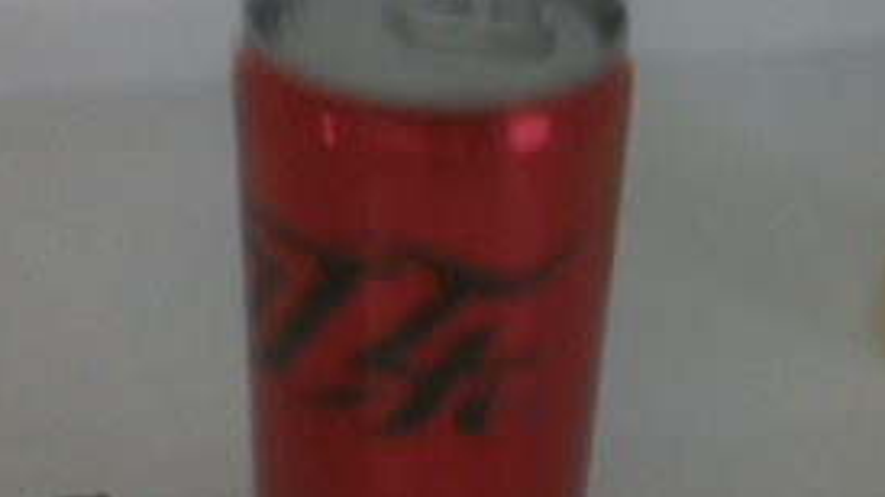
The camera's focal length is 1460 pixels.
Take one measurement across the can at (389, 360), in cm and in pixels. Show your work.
True span ≈ 5.4 cm
Edge pixels: (251, 351), (595, 374)
Apparent span = sqrt((595 - 251)^2 + (374 - 351)^2) = 345 px
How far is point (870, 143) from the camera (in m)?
0.489
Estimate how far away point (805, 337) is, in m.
0.395
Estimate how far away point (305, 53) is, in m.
0.190
